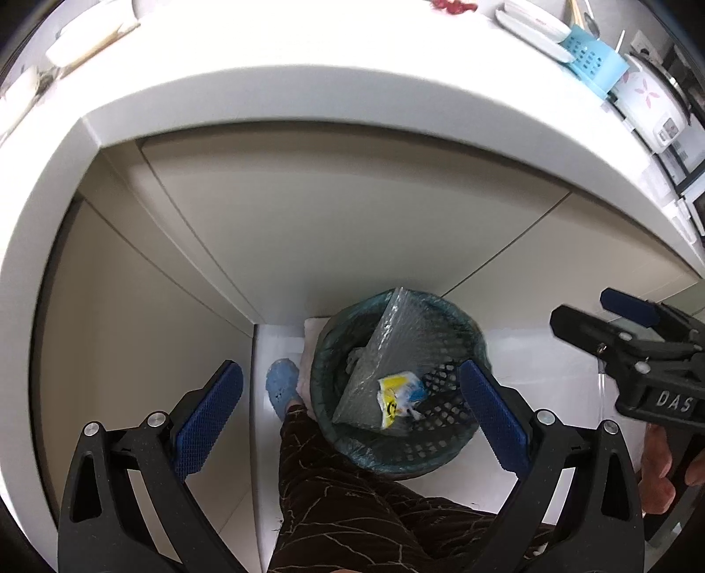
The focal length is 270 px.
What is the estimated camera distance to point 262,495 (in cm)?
66.1

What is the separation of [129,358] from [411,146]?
12.51 inches

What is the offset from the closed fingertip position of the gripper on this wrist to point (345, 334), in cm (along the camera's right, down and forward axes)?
(-0.6, 3.2, 26.6)

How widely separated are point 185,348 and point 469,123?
1.375 ft

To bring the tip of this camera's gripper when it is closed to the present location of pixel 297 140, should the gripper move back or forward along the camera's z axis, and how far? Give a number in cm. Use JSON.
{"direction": "forward", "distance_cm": 3.3}

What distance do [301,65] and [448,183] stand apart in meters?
0.15

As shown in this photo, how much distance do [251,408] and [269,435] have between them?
10.3 centimetres

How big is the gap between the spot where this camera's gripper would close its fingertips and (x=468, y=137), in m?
0.14

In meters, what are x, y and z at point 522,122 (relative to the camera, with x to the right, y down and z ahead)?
(0.102, -0.099, 0.114)

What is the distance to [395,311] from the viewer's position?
1.359 feet

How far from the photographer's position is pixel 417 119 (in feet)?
0.41

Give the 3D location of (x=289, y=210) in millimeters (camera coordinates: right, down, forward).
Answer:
(-57, -74, 244)

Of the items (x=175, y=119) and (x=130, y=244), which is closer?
(x=175, y=119)

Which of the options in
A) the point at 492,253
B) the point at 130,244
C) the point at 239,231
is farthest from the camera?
the point at 492,253

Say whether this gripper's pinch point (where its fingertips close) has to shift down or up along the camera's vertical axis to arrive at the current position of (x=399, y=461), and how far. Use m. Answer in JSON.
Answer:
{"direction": "down", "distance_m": 0.209}

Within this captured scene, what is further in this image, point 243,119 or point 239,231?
point 239,231

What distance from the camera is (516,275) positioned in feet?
1.24

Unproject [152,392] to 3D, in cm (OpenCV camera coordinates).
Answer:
(-23.1, 12.1, 23.7)

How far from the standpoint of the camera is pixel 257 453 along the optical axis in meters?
0.71

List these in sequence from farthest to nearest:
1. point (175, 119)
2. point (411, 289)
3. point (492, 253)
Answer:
point (411, 289), point (492, 253), point (175, 119)

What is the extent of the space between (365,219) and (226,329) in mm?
416

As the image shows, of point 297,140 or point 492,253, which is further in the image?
point 492,253

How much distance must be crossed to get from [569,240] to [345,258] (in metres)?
0.30

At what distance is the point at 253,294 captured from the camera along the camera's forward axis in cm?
49.3

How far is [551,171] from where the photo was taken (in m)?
0.14

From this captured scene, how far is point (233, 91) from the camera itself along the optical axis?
0.341ft

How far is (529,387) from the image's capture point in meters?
0.88
